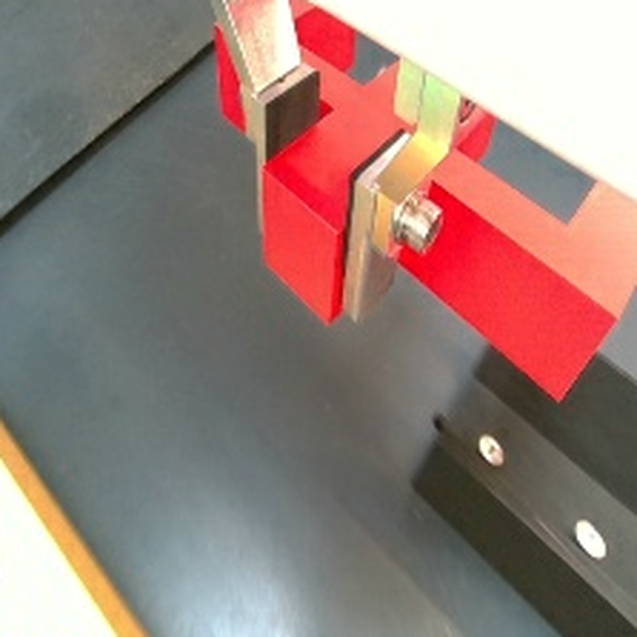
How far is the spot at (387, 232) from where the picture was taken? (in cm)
Looks like 11.8 centimetres.
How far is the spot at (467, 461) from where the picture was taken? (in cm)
Looks like 18.1 centimetres.
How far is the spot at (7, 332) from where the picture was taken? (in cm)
Looks like 25.2 centimetres.
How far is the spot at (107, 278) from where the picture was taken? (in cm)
Looks like 27.0 centimetres.
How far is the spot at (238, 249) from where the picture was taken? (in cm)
Looks like 28.2 centimetres.
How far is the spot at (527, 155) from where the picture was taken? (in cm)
Looks like 32.4 centimetres.
